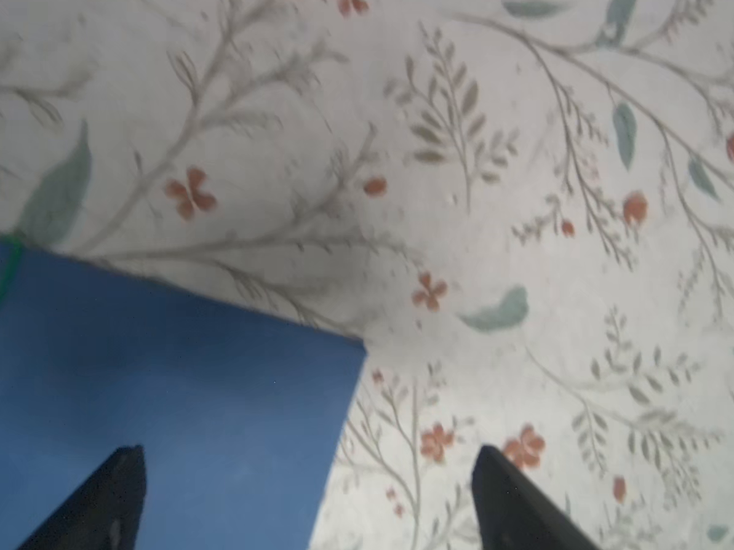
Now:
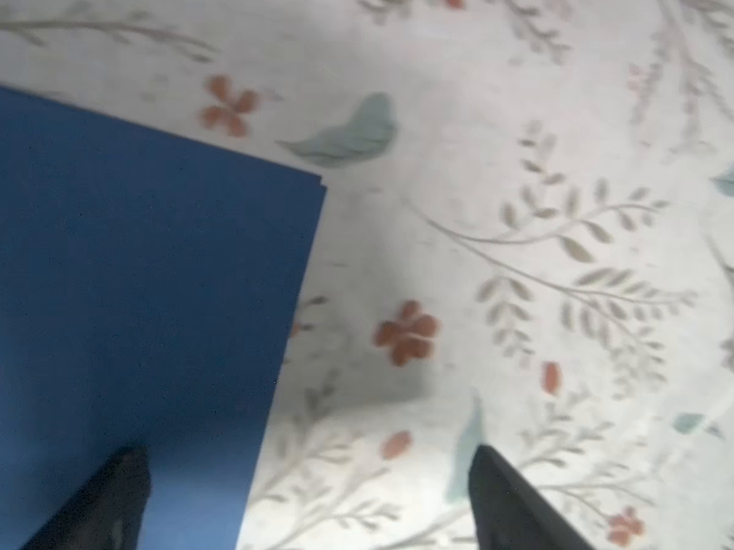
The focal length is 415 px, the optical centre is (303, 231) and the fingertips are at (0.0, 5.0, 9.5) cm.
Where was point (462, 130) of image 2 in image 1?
[568, 311]
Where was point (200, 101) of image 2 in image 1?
[414, 287]
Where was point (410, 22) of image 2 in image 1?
[541, 243]
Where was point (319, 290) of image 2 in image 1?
[470, 413]
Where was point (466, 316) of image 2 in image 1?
[564, 439]
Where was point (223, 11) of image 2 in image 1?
[433, 234]
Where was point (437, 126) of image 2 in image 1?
[552, 308]
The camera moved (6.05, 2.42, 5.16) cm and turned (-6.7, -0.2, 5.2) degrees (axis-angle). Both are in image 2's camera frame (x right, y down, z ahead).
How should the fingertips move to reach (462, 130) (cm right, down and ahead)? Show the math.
In image 1: (568, 311)
Lens distortion: small
With the camera's turn undone = (568, 311) rotated by (6.7, 0.2, -5.2) degrees = (571, 238)
Parallax in x = 571 - 462 = 109 px
Pixels from centre = 571 - 303 = 268 px
Depth = (focal length × move right - pixels from centre × move ahead) / parallax = (415 × 6.05 - 268 × 5.16) / 109 = (2510.75 - 1382.88) / 109 = 1127.87 / 109 = 10.3 cm
Right of the camera = (x - centre x) × depth / focal length = (462 - 303) × 10.3 / 415 = 3.9 cm
Down from the camera = (y - centre y) × depth / focal length = (130 - 231) × 10.3 / 415 = -2.5 cm
From the fingertips = (right, down, depth) - fingertips = (3.9, -2.5, 10.3) - (0.0, 5.0, 9.5) = (3.9, -7.5, 0.8) cm
Between the fingers? no
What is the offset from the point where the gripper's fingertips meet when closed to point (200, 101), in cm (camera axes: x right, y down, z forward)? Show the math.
In image 1: (414, 287)
Lens distortion: small
With the camera's turn undone = (414, 287) rotated by (6.7, 0.2, -5.2) degrees = (417, 228)
Parallax in x = 417 - 200 = 217 px
Pixels from centre = 417 - 303 = 114 px
Depth = (focal length × move right - pixels from centre × move ahead) / parallax = (415 × 6.05 - 114 × 5.16) / 217 = (2510.75 - 588.24) / 217 = 1922.51 / 217 = 8.9 cm
Right of the camera ≈ -2.2 cm
Down from the camera ≈ -2.6 cm
From the fingertips = (right, down, depth) - fingertips = (-2.2, -2.6, 8.9) - (0.0, 5.0, 9.5) = (-2.2, -7.6, -0.6) cm
Between the fingers? no
